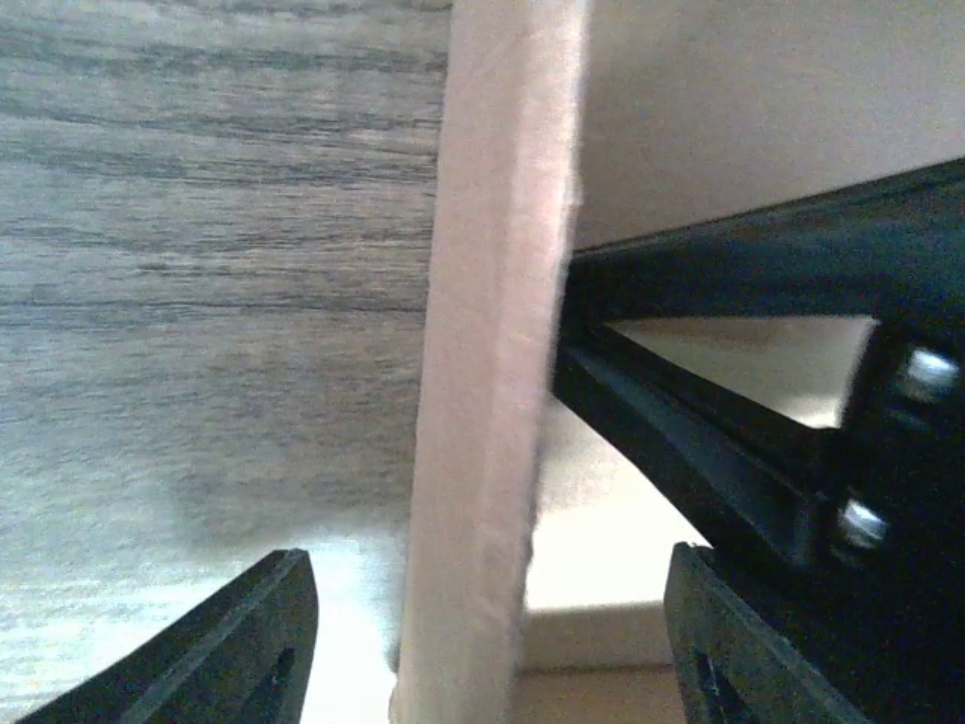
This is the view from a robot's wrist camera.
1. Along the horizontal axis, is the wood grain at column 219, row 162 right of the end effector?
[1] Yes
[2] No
[2] No
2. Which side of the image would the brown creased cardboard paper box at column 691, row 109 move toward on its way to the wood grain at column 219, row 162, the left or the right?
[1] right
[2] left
[2] left
